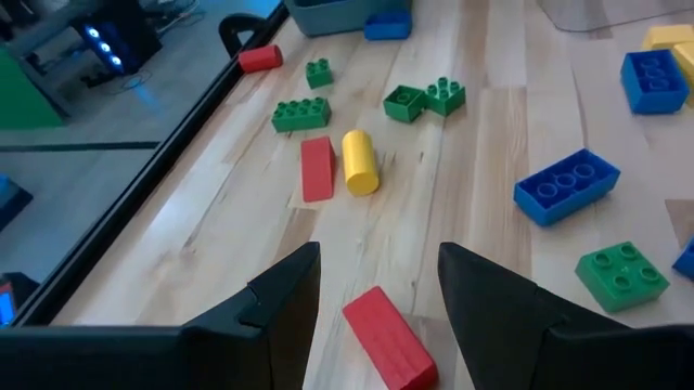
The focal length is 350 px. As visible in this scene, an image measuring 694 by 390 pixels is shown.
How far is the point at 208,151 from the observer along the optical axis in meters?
0.440

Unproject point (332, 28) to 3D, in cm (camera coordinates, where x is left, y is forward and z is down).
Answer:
(2.8, 54.9, -26.7)

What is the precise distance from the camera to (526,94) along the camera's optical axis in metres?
0.356

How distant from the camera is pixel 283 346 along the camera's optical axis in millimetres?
67

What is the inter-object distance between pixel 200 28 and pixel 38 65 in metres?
1.385

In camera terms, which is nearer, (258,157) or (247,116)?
(258,157)

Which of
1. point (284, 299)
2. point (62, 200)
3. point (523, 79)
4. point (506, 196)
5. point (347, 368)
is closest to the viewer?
point (284, 299)

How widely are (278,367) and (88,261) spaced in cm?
39.1

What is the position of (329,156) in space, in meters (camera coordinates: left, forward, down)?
(0.021, 0.347, -0.041)

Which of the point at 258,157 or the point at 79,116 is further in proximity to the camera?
the point at 79,116

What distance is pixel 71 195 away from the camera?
2.119m

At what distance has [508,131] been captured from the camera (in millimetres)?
331

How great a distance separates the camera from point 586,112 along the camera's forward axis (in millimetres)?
321

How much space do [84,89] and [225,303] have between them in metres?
4.113

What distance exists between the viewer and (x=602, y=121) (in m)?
0.309

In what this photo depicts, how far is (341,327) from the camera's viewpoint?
0.828 ft

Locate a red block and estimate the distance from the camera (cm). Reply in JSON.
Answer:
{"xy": [388, 337], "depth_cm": 20.9}

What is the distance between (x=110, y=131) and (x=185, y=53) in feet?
3.452
